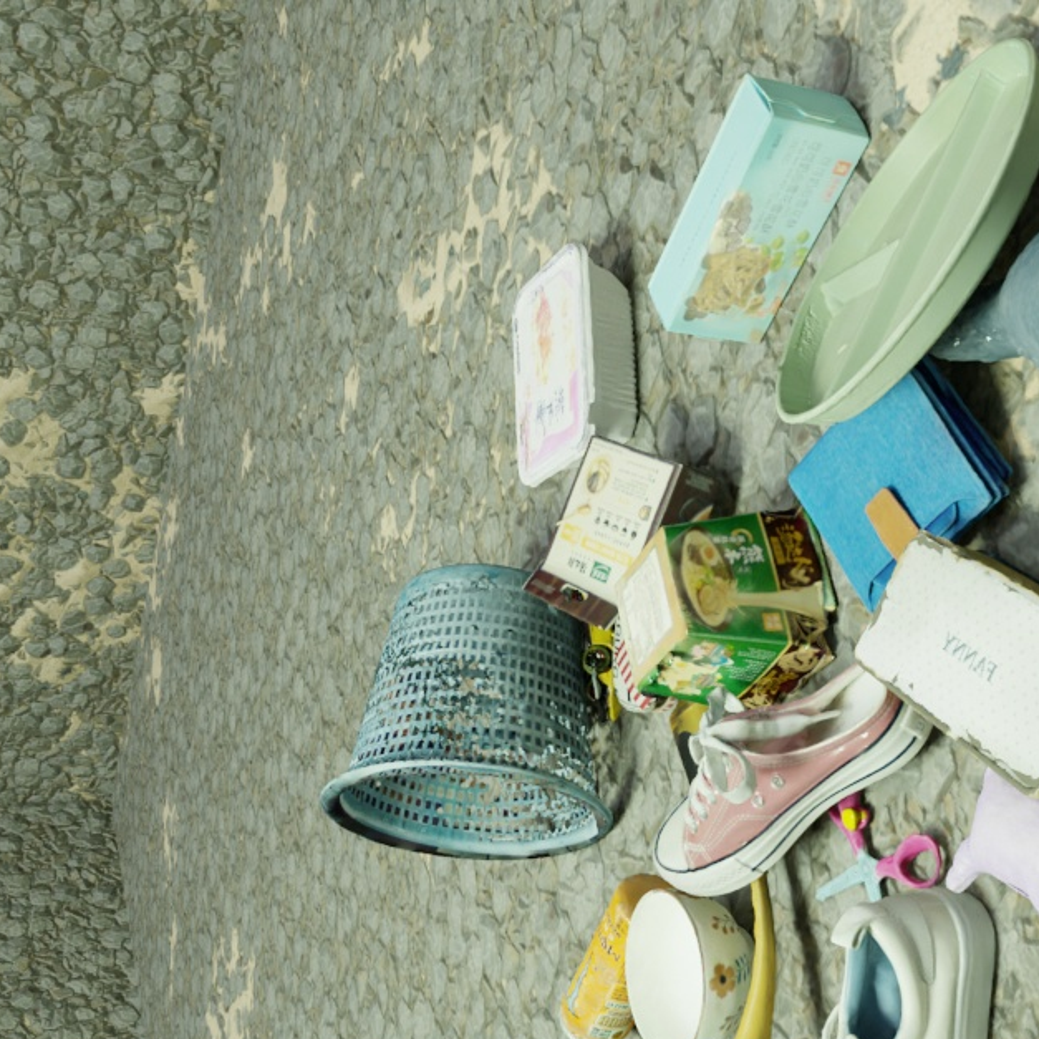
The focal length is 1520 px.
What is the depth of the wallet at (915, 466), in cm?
85.9
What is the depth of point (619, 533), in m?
1.050
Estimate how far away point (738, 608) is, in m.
0.931
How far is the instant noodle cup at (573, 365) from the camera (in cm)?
123.8
